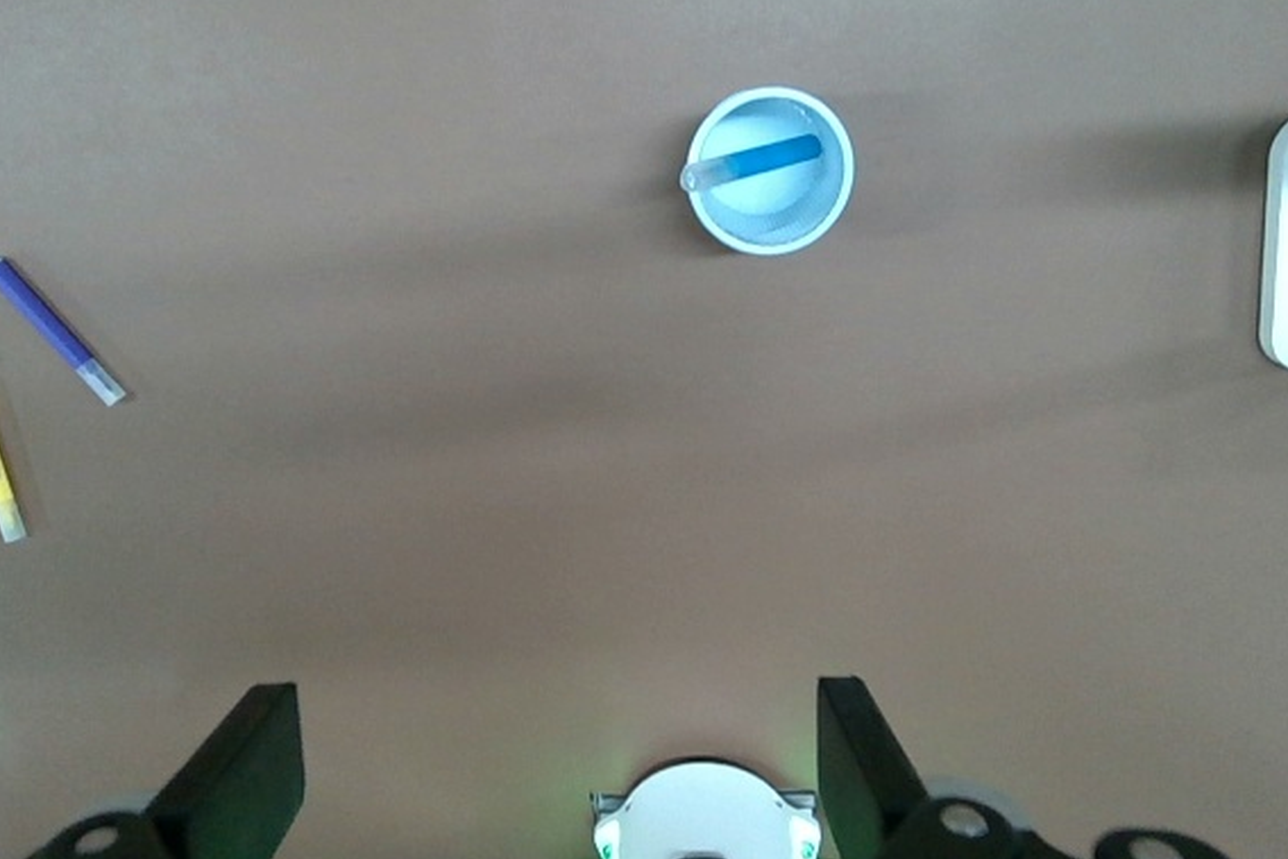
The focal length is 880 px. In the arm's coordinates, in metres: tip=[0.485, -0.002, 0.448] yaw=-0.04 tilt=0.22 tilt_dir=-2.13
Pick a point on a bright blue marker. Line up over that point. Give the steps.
Bright blue marker: pixel (765, 157)
Going straight down, the gripper lands at: (668, 261)
Gap right in the picture ≈ 0.059 m
Gap up in the picture ≈ 0.070 m
Picture right, in the arm's axes = (cos(yaw), sin(yaw)) = (cos(-0.04), sin(-0.04)) = (0.999, -0.040)
Picture up, in the arm's axes = (-sin(yaw), cos(yaw)) = (0.040, 0.999)
Move = gap right * picture right + gap up * picture up = 0.059 * (0.999, -0.040) + 0.070 * (0.040, 0.999) = (0.062, 0.068) m
New position = tip + move = (0.485, -0.002) + (0.062, 0.068) = (0.547, 0.066) m
Distance to move = sqrt(0.062^2 + 0.068^2) = 0.092 m
Lined up before the move (within 0.02 m)? 0.092 >= 0.02, so no
